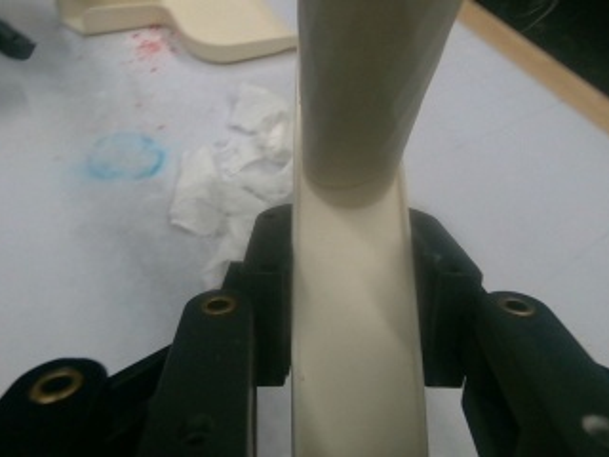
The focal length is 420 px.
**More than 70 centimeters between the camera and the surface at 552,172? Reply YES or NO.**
NO

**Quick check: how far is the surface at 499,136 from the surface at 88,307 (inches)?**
I get 13.2 inches.

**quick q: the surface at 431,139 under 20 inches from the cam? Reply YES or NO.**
YES

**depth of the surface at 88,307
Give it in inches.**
It's 8.6 inches away.

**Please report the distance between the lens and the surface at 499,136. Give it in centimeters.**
About 35.3 centimeters from the camera.

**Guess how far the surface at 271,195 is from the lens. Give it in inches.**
Its depth is about 11.0 inches.

